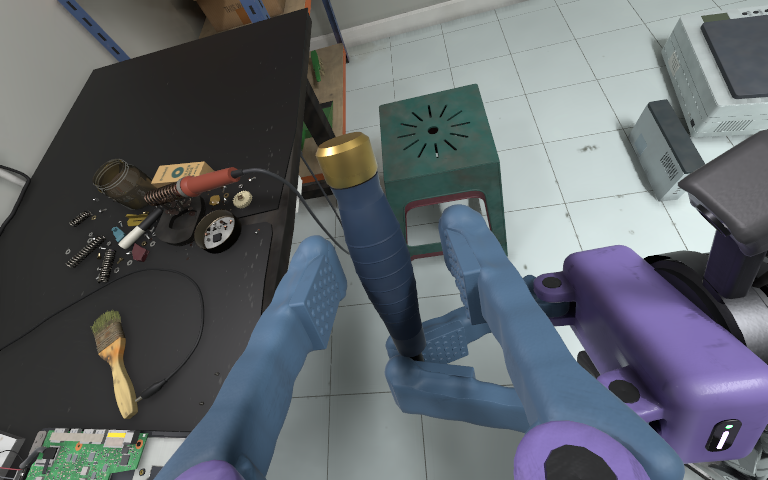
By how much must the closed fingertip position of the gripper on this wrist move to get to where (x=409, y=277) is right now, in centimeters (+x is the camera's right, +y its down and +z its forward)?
(0.7, 0.9, -0.7)

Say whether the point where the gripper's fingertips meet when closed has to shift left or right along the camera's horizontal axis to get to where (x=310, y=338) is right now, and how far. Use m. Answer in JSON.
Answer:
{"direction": "left", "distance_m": 0.027}

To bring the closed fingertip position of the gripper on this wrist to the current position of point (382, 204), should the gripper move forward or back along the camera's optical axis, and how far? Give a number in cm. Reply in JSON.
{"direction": "back", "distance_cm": 2.1}

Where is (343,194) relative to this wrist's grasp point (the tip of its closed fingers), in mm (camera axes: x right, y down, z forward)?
(-16, -21, -26)

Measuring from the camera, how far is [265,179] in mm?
511

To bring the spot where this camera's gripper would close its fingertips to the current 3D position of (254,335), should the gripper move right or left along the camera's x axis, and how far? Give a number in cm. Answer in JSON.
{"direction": "left", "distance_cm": 4.1}

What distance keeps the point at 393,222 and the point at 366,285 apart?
0.028 m

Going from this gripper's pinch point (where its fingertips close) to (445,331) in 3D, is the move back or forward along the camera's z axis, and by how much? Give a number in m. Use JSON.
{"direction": "forward", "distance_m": 0.030}

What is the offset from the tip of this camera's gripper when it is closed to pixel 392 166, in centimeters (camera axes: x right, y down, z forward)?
(1.9, -18.9, 67.8)

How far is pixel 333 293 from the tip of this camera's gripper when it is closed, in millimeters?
28

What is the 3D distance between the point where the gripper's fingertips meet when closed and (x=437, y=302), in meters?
1.025

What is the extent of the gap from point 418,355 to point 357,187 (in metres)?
0.091

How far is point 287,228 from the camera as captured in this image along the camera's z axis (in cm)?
47.1

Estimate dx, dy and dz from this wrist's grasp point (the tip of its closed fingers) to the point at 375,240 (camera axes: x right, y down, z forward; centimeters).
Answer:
(-0.6, -0.5, -2.0)

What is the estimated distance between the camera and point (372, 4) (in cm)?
173.9

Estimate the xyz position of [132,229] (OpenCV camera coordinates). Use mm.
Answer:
(-407, -17, 527)

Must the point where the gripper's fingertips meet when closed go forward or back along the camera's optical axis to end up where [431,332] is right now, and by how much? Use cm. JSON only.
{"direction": "forward", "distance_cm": 3.2}

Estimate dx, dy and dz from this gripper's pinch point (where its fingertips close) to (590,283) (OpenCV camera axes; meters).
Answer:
(0.095, 0.015, 0.018)

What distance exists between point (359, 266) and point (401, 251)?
0.66 inches

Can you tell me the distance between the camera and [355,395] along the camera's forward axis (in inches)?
41.14
